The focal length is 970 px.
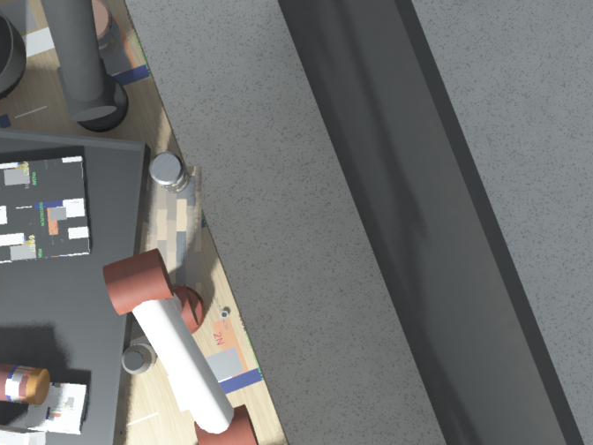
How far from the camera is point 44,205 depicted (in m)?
1.65

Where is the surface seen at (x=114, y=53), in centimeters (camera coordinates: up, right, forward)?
(29.3, -31.6, 168.7)

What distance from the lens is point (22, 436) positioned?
1482mm

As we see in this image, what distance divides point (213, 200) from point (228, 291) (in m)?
0.70

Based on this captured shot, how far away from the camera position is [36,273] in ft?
5.42

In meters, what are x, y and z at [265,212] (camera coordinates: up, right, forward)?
(0.024, -0.075, 2.329)

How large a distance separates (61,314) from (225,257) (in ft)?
2.34

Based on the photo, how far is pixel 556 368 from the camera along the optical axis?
2315mm

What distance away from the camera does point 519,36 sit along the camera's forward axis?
2.38 meters

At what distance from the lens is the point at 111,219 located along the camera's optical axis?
1661 mm

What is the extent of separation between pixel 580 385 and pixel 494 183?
20.74 inches

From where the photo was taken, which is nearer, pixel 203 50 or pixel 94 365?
pixel 94 365

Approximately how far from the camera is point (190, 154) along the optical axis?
2336mm

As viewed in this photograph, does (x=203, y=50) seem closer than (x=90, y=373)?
No

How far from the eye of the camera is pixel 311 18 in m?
1.90

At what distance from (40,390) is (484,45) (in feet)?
4.54
